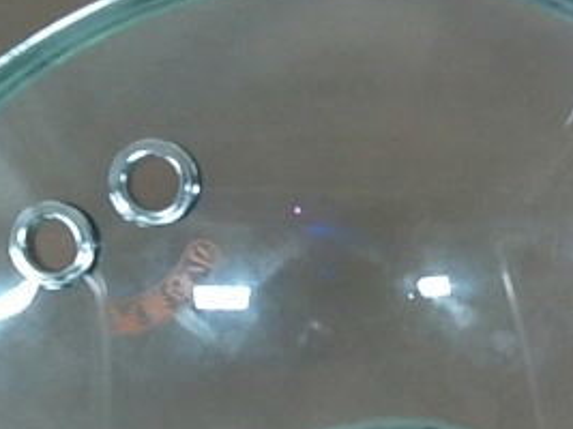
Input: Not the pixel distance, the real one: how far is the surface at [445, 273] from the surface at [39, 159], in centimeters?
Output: about 10.0 cm
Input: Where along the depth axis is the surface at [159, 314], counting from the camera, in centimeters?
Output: about 19.8 cm
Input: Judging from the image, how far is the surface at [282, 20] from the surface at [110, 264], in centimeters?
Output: about 6.6 cm
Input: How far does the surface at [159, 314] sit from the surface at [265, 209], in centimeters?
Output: about 3.5 cm
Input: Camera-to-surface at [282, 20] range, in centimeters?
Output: about 18.3 cm
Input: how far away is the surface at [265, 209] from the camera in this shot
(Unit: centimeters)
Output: about 20.7 cm
